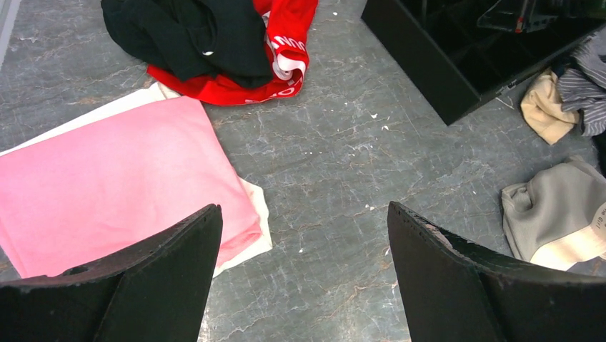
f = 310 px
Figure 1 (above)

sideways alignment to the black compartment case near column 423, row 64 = Right: 177 millimetres.
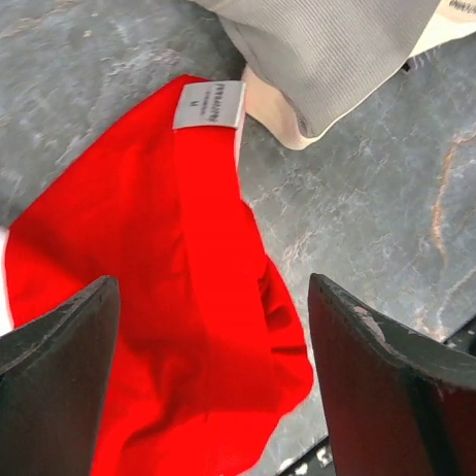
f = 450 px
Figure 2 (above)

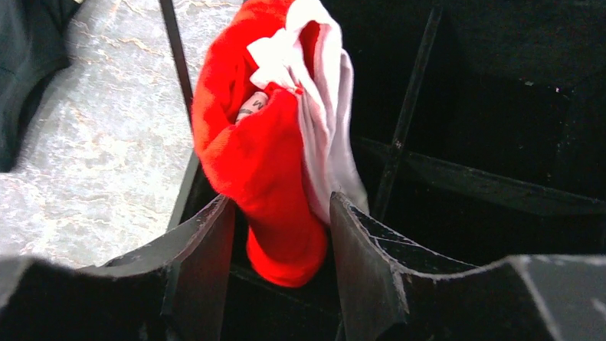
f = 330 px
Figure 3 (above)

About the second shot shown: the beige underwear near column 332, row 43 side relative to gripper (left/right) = Right.
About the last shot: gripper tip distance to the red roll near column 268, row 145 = 41 millimetres.
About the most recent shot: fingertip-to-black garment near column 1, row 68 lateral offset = Left: 223 millimetres.
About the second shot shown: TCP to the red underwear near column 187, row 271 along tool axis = 57 millimetres.
